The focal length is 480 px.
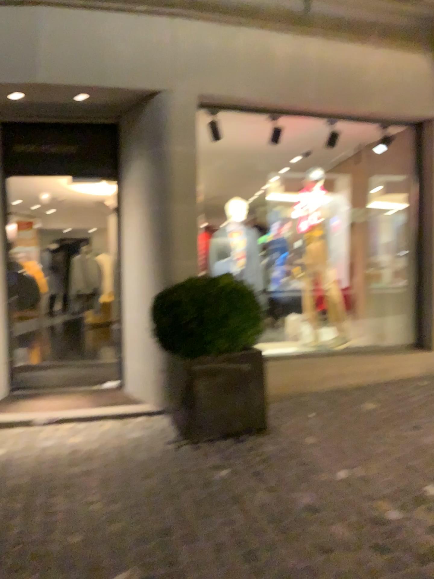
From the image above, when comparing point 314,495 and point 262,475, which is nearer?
point 314,495

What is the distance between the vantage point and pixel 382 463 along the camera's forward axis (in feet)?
9.37

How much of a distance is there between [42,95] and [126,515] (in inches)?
124

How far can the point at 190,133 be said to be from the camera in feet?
12.8

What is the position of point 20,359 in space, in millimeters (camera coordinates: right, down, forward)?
(-1869, 730, 4621)

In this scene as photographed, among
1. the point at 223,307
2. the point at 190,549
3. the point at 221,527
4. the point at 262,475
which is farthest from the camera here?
the point at 223,307

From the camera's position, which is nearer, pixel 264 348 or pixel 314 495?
pixel 314 495

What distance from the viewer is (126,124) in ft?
14.9

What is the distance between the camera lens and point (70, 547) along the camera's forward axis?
7.12 feet

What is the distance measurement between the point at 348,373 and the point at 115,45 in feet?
11.2

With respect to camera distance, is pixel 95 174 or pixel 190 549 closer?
pixel 190 549

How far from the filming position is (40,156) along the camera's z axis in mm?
4637

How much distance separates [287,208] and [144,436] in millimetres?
2426

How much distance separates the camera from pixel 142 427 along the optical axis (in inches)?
143

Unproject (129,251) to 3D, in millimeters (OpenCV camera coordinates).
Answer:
(-832, -306, 4617)

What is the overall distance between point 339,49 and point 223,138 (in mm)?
1340

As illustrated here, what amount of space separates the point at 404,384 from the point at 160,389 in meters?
2.18

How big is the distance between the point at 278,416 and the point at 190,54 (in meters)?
2.96

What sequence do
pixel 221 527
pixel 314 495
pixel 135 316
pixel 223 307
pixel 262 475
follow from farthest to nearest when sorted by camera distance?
pixel 135 316 > pixel 223 307 > pixel 262 475 > pixel 314 495 > pixel 221 527

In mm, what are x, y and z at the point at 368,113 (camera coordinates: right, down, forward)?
(1416, -1579, 4496)

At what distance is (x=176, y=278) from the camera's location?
3926 millimetres

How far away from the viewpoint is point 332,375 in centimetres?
441

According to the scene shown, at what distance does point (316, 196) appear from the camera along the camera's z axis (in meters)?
4.68
